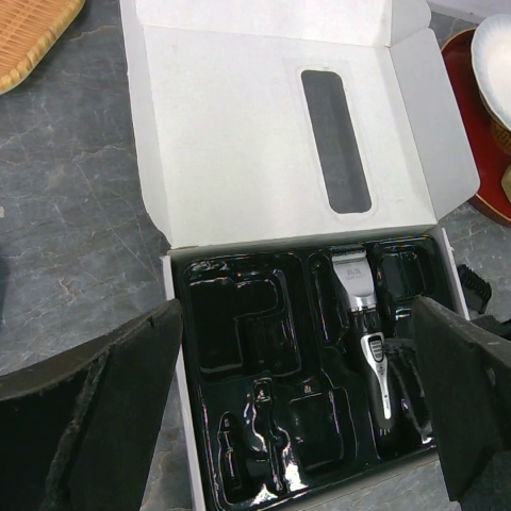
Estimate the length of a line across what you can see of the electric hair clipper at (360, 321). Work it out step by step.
Actual size ≈ 17.6 cm
Endpoints: (349, 250), (382, 446)
Apparent size = √((382 − 349)² + (446 − 250)²) = 199 px
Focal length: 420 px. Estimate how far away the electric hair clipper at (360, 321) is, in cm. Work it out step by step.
Depth = focal length × actual size ÷ apparent size = 420 × 17.6 ÷ 199 = 37.1 cm
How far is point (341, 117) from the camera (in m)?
0.409
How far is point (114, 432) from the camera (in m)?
0.095
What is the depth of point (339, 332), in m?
0.365
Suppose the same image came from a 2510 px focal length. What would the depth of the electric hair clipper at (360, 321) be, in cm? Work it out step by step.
Depth = focal length × actual size ÷ apparent size = 2510 × 17.6 ÷ 199 = 222.0 cm
